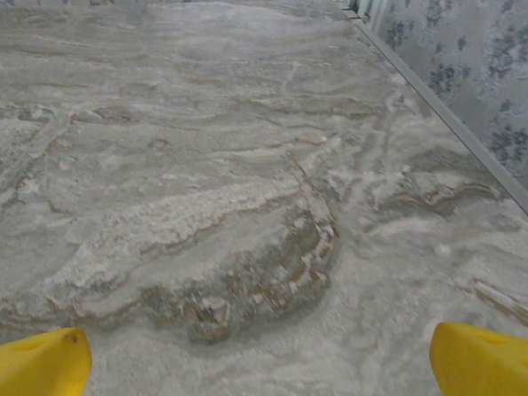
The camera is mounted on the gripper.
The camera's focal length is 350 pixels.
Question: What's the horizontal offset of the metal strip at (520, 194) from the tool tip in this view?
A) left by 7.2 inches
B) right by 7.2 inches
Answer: B

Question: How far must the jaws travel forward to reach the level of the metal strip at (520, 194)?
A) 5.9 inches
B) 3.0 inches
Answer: A

